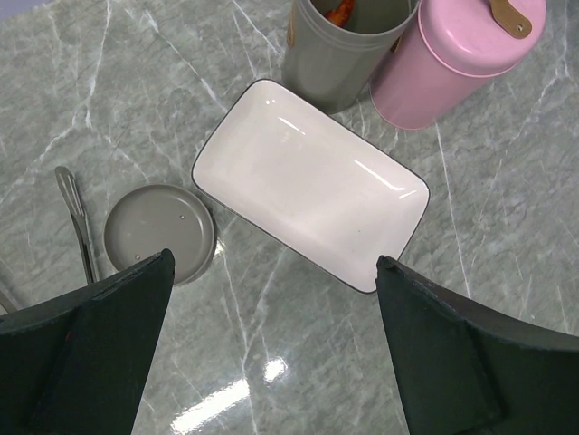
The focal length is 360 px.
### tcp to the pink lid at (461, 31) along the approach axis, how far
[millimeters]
~234 mm.

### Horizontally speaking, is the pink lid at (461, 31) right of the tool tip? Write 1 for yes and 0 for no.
1

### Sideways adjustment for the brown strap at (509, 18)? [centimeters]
Right: 19.2 cm.

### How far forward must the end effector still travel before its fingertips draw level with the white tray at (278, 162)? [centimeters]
~23.4 cm.

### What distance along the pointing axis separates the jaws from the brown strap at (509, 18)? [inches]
~9.6 in.

